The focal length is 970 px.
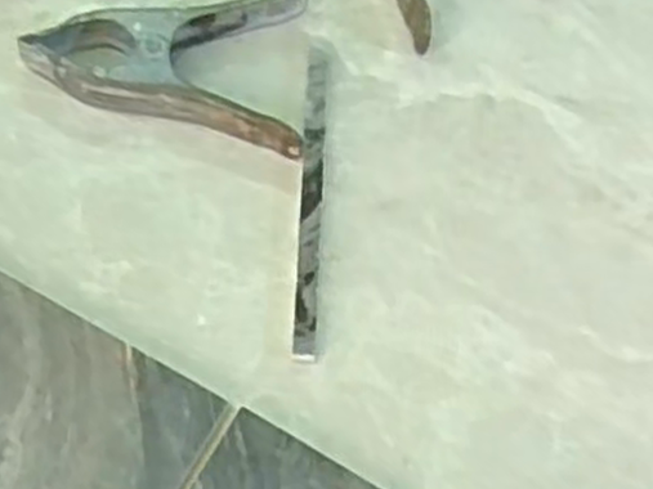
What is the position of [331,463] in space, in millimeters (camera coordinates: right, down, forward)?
(2, 107, 471)

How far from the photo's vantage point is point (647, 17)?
61.9 centimetres

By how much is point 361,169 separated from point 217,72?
10.3cm

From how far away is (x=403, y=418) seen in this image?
0.490 metres

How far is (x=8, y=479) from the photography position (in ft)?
1.477

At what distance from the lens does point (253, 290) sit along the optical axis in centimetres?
51.5

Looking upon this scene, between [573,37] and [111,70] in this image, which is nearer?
[111,70]

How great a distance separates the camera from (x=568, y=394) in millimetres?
506

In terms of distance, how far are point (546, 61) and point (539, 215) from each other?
4.14 inches

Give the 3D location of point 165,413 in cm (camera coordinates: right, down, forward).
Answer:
(-8.0, 8.4, 47.3)

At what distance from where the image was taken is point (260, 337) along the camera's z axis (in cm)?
50.2

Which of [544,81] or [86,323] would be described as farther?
[544,81]

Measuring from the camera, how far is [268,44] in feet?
1.917

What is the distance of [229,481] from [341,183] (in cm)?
17.8

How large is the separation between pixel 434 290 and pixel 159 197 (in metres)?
0.158

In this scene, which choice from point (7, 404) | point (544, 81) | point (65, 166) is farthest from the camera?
point (544, 81)

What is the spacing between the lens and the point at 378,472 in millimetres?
476

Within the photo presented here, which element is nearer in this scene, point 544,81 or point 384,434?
point 384,434

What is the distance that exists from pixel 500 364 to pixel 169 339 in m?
0.171

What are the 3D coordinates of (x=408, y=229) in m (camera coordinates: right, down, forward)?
(0.044, -0.008, 0.533)

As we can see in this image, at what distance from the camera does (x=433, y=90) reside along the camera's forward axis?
0.578 meters

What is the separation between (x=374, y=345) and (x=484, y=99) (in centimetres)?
17.0

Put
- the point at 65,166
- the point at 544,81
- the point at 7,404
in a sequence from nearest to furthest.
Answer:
the point at 7,404 → the point at 65,166 → the point at 544,81
